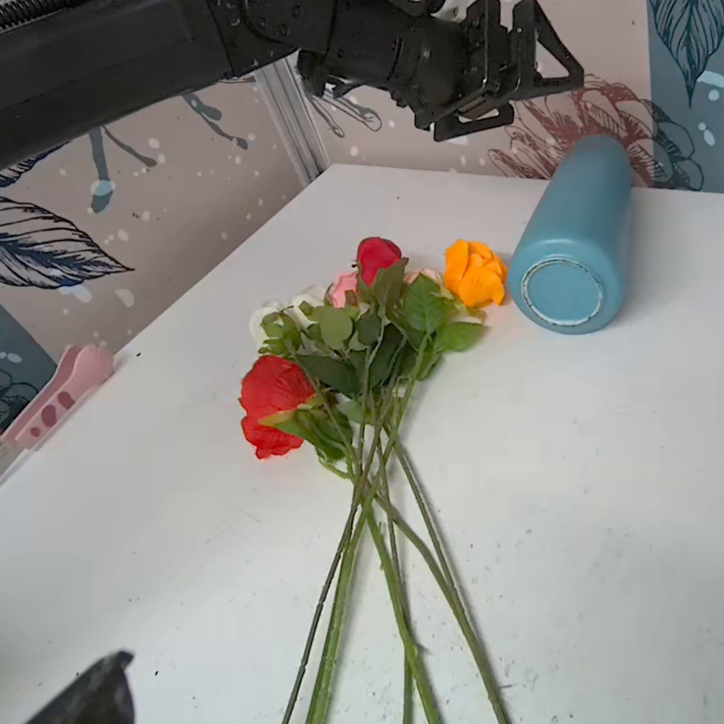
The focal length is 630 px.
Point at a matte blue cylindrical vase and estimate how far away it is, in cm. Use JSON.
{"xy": [572, 259], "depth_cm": 50.5}
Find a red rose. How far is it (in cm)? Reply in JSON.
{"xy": [273, 388], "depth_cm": 54.9}
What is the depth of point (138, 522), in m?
0.549
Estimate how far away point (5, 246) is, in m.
0.715
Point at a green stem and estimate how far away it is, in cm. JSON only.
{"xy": [447, 582], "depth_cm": 42.6}
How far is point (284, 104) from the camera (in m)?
0.948
